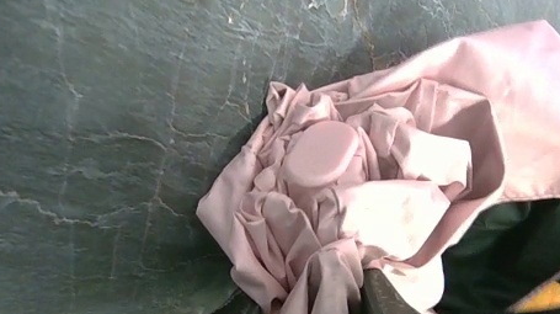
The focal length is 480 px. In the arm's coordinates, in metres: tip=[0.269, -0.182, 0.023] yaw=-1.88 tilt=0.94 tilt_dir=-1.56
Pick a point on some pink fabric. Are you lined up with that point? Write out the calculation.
Pink fabric: at (494, 116)
Spot straight below the gripper: (269, 255)
Gap right in the picture ≈ 0.043 m
Gap up in the picture ≈ 0.047 m
Picture right, in the arm's axes = (cos(yaw), sin(yaw)) = (cos(-1.88), sin(-1.88)) = (-0.304, -0.953)
Picture up, in the arm's axes = (-sin(yaw), cos(yaw)) = (0.953, -0.304)
Move = gap right × picture right + gap up × picture up = 0.043 × (-0.304, -0.953) + 0.047 × (0.953, -0.304) = (0.032, -0.055) m
New position = tip + move = (0.269, -0.182) + (0.032, -0.055) = (0.301, -0.237) m
Length of the move = √(0.032² + (-0.055)²) = 0.064 m
Lined up (within 0.02 m)? 0.064 ≥ 0.02, so no
